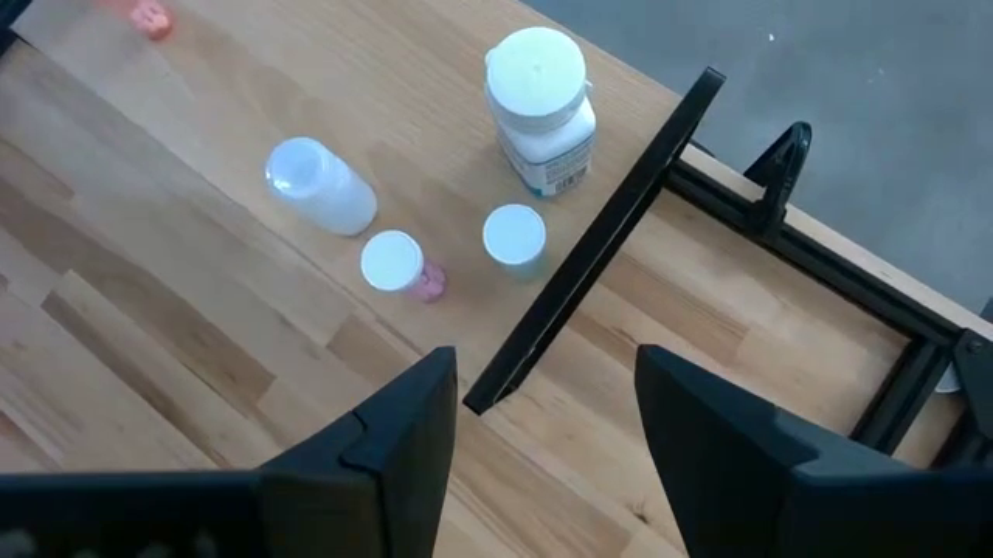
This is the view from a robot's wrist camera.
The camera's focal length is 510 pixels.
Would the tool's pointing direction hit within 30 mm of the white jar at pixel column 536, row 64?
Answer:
No.
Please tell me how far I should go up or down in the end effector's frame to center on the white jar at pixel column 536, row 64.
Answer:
6.6 cm up.
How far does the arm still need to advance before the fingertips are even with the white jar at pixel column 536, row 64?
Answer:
12.0 cm.
